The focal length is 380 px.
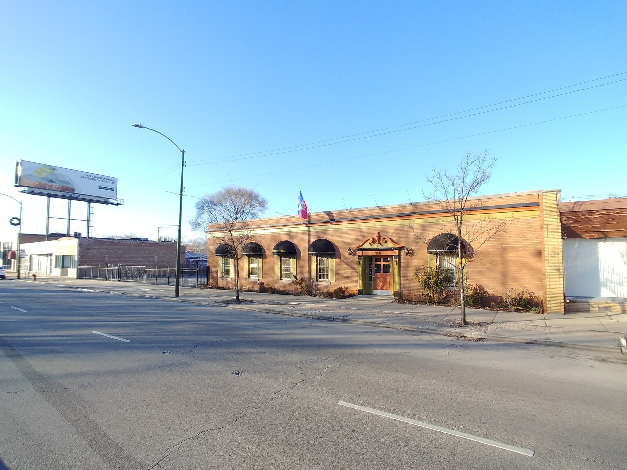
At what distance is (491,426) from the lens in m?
4.65

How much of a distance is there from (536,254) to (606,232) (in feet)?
8.23

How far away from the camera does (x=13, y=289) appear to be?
28.2 m

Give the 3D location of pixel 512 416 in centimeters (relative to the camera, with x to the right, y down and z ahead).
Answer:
(267, 243, 500)

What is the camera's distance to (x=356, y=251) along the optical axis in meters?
21.1

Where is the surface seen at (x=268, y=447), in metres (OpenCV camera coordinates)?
(-0.48, 2.28, 4.03)

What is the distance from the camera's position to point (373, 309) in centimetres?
1646

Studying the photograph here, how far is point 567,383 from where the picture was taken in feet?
21.5

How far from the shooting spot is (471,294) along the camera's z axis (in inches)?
662

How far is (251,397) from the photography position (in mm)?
5545

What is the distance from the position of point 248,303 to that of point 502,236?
41.4 feet

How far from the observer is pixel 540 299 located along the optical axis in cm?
1542

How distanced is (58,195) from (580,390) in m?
67.4

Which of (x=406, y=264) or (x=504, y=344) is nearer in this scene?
(x=504, y=344)

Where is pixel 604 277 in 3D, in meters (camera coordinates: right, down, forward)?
(11.44, 1.70, 14.76)

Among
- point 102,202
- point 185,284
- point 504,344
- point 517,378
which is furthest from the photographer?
point 102,202

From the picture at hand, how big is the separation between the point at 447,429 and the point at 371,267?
54.4 ft

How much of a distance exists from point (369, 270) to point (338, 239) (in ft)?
8.41

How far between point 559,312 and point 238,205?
164ft

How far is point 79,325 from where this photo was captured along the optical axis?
1189 cm

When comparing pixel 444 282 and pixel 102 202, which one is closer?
pixel 444 282

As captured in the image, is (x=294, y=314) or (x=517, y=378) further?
(x=294, y=314)

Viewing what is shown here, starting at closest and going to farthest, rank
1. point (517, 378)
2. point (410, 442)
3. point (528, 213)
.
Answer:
point (410, 442) < point (517, 378) < point (528, 213)
